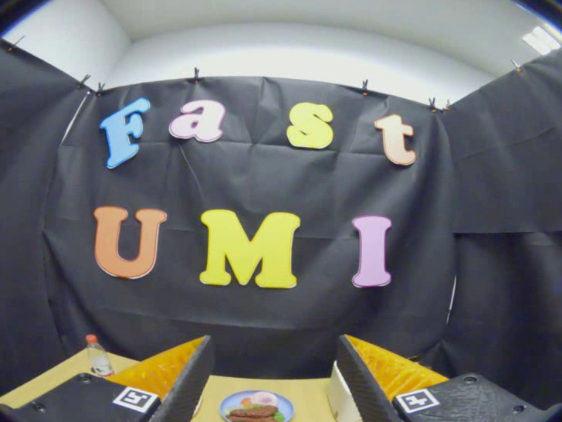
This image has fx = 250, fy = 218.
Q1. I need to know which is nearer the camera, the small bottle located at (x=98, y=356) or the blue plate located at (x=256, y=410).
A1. The small bottle

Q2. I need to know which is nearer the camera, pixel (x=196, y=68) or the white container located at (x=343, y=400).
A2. The white container located at (x=343, y=400)

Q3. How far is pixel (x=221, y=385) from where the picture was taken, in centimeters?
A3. About 58 cm

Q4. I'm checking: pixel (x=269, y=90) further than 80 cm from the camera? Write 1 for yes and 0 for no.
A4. 1

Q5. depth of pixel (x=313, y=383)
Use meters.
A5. About 0.63 m

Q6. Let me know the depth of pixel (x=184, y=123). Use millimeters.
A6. About 935 mm

